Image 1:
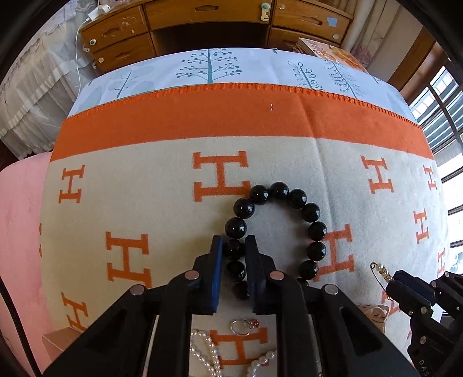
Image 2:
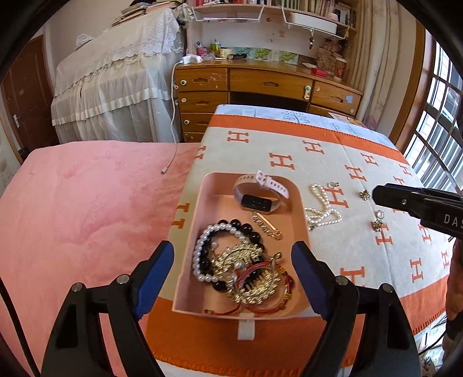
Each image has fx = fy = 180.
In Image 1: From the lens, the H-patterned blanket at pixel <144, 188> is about 14.2 centimeters away.
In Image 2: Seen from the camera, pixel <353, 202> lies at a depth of 26.6 centimeters.
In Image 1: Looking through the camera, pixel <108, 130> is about 16.0 centimeters away.
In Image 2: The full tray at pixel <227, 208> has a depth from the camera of 25.7 centimeters.
